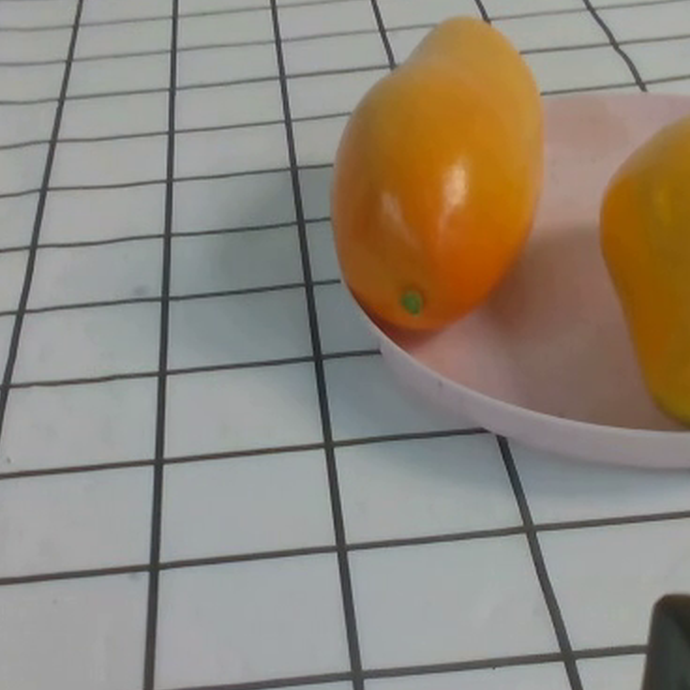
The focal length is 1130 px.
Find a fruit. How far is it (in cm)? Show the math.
Pixel: (439, 154)
Edge pixels: (340, 148), (536, 197)
Span in the image = √((536 − 340)² + (197 − 148)²) = 202 px
True span ≈ 5.9 cm
Depth = focal length × true span ÷ span in the image = 1130 × 5.9 ÷ 202 = 33.0 cm
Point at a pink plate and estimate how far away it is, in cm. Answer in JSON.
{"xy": [539, 368], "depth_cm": 33.3}
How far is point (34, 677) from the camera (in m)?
0.268
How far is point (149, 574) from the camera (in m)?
0.289
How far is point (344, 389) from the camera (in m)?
0.337
